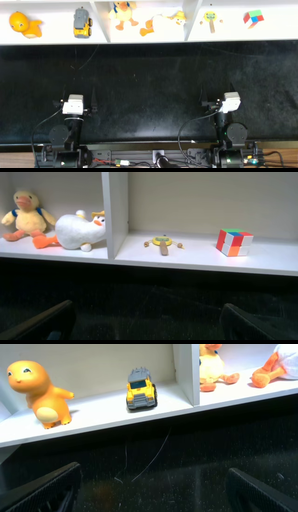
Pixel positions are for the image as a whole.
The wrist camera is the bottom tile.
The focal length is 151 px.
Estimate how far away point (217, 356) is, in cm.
33.8
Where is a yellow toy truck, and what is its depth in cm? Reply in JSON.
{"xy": [141, 389], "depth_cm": 30.0}
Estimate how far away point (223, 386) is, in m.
0.335
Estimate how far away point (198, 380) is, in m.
0.264
